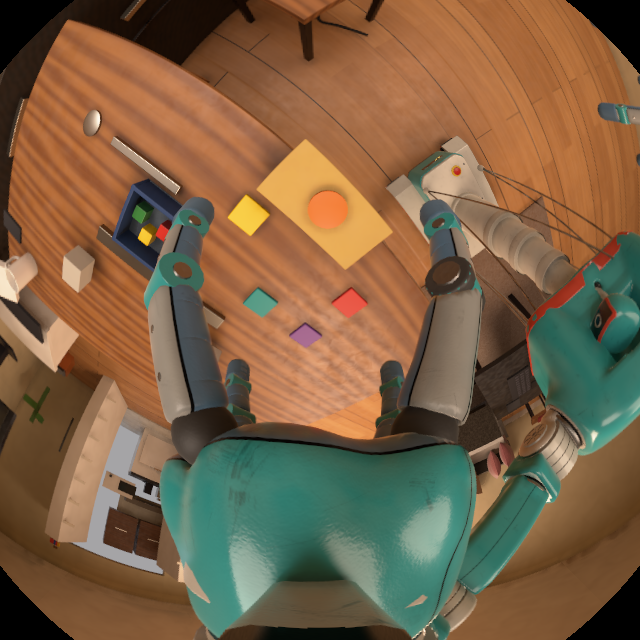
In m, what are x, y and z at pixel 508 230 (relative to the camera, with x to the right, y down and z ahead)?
(0.562, -0.267, 0.537)

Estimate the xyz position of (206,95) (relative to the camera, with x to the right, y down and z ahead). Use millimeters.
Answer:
(-163, -322, 214)

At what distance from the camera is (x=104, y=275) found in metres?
0.40

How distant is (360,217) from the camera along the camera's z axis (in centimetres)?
29.6

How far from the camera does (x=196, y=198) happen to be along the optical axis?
0.274 feet

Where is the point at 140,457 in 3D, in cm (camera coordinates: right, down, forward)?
(-260.8, 199.8, 244.9)

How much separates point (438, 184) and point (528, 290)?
4.135 feet

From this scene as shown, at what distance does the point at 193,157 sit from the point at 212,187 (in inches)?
2.40

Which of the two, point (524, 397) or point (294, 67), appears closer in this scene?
point (294, 67)

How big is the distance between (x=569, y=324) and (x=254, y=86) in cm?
130.6

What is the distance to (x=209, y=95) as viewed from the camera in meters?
0.21

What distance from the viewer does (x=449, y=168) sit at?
0.72 meters

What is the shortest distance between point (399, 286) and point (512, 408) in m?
2.18

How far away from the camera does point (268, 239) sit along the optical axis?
0.38m

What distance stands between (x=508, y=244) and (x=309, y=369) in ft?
2.21

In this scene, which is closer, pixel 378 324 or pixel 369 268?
pixel 369 268

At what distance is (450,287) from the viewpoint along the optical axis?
0.186 feet

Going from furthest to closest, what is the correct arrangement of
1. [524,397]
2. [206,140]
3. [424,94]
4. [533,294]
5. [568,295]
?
[524,397]
[533,294]
[424,94]
[568,295]
[206,140]

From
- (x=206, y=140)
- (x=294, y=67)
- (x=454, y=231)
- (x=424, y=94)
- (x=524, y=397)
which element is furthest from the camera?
(x=524, y=397)

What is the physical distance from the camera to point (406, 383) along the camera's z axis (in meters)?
0.05

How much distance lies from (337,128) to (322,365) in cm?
96.8

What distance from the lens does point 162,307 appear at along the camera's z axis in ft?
0.16

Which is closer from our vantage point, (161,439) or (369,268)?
(369,268)
